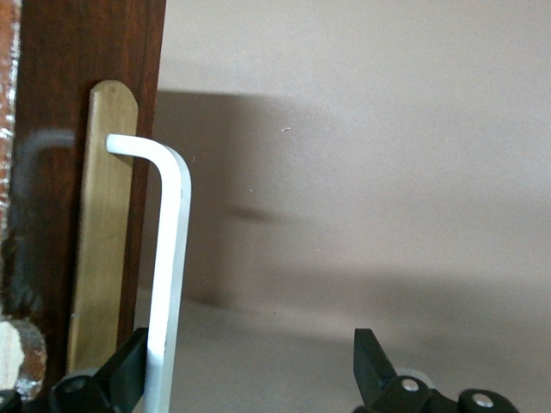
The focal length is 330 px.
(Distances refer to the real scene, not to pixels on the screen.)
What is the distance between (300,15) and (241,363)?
285 mm

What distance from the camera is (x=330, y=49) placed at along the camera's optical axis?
254 millimetres

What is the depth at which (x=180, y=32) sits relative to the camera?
27.5cm

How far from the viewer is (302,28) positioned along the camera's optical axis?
257 mm

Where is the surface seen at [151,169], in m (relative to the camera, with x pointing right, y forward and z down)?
(-0.107, 0.283, -0.034)

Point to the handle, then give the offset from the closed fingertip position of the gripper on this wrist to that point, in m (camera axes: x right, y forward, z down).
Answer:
(168, 276), offset (-0.032, -0.036, -0.037)

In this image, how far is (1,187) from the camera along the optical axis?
0.104 m

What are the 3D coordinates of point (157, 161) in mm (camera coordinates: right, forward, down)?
(-46, 128, -19)

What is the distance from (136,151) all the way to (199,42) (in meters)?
0.181

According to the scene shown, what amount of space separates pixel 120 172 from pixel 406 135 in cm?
19.7

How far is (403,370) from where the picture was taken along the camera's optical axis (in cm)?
24.8

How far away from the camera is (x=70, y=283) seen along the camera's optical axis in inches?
5.21

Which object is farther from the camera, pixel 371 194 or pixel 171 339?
pixel 371 194

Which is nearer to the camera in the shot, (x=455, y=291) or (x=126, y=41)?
(x=126, y=41)

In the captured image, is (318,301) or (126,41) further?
(318,301)

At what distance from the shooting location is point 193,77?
274mm

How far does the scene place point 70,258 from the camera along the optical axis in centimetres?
13.1

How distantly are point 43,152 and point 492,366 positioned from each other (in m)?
0.304
